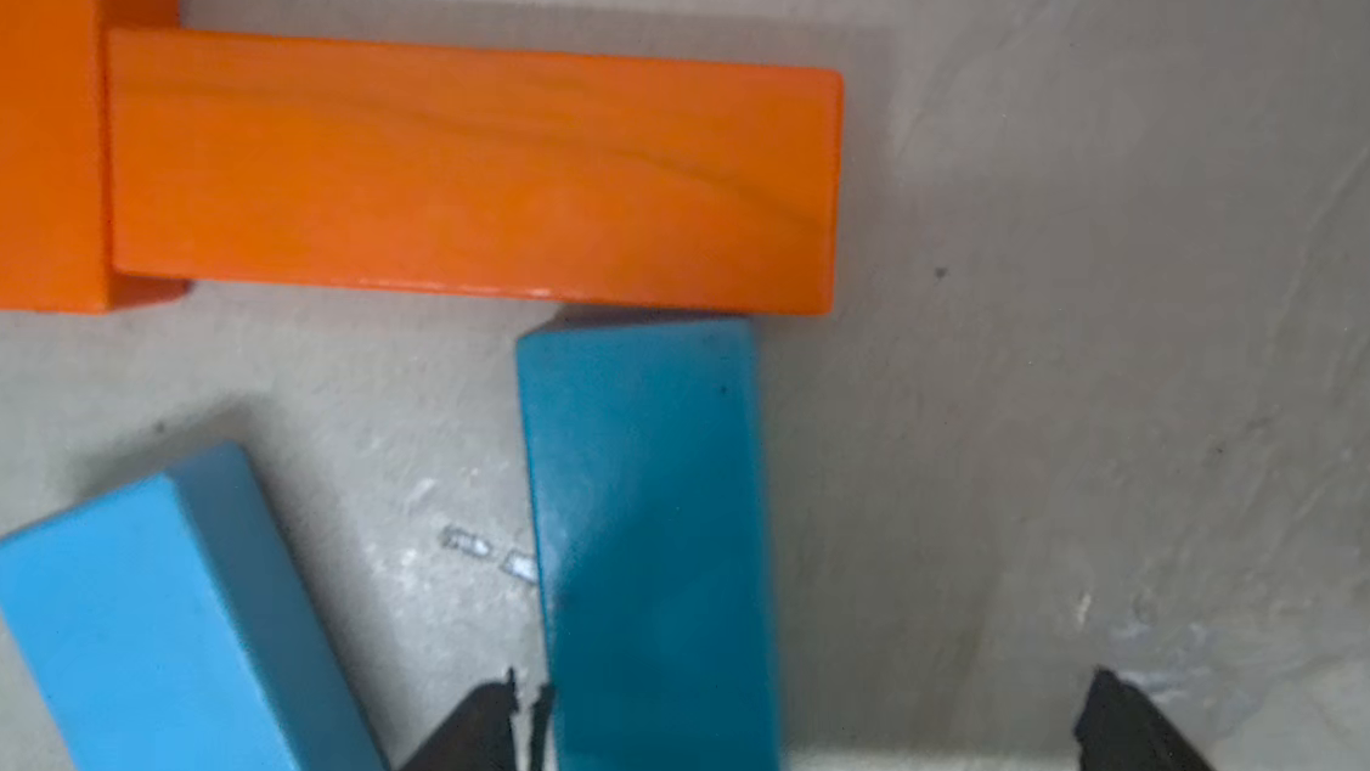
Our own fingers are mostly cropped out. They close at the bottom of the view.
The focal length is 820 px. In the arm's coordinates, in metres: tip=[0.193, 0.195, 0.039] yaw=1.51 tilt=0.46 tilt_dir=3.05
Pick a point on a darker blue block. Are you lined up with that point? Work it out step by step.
Darker blue block: at (661, 649)
Where the gripper would land: (806, 653)
Gap right in the image ≈ -0.019 m
Gap up in the image ≈ 0.007 m
Image right, in the arm's axes = (cos(yaw), sin(yaw)) = (cos(1.51), sin(1.51)) = (0.061, 0.998)
Image up, in the arm's axes = (-sin(yaw), cos(yaw)) = (-0.998, 0.061)
Move = gap right × image right + gap up × image up = -0.019 × (0.061, 0.998) + 0.007 × (-0.998, 0.061) = (-0.008, -0.019) m
New position = tip + move = (0.193, 0.195) + (-0.008, -0.019) = (0.185, 0.176) m
Length of the move = √((-0.008)² + (-0.019)²) = 0.021 m
Lined up (within 0.02 m)? 0.021 ≥ 0.02, so no
